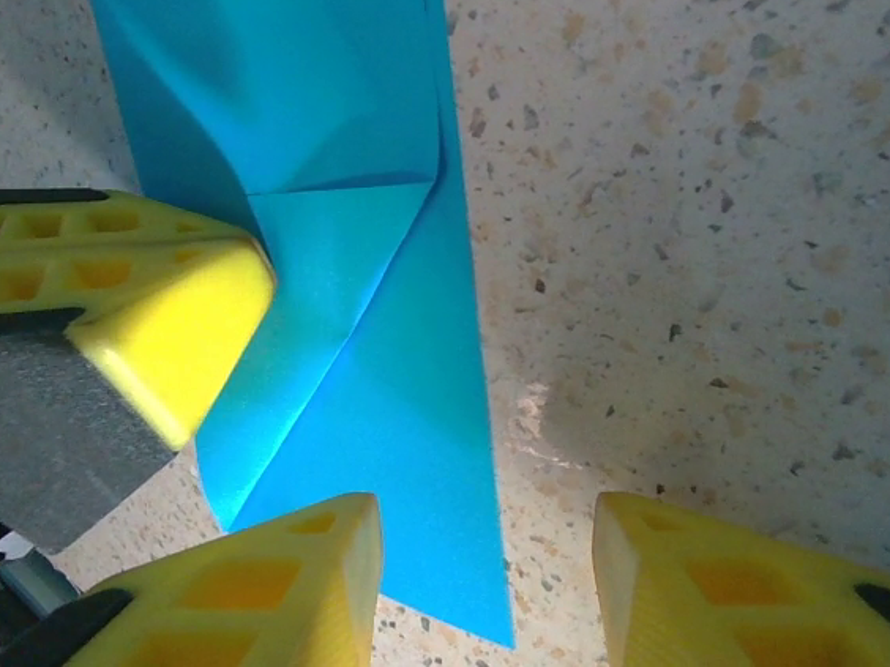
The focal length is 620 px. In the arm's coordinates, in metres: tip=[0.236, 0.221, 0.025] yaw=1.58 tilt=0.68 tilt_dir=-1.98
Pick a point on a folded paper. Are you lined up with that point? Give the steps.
Folded paper: at (365, 319)
Where the gripper would land if it went straight down: (542, 481)
Error right in the image ~ -0.041 m
Error up in the image ~ 0.023 m
Image right, in the arm's axes = (cos(yaw), sin(yaw)) = (cos(1.58), sin(1.58)) = (-0.009, 1.000)
Image up, in the arm's axes = (-sin(yaw), cos(yaw)) = (-1.000, -0.009)
Move = error right * image right + error up * image up = -0.041 * (-0.009, 1.000) + 0.023 * (-1.000, -0.009) = (-0.023, -0.041) m
New position = tip + move = (0.236, 0.221) + (-0.023, -0.041) = (0.213, 0.180) m
Distance to move = sqrt((-0.023)**2 + (-0.041)**2) = 0.047 m
Lined up (within 0.02 m)? 0.047 >= 0.02, so no
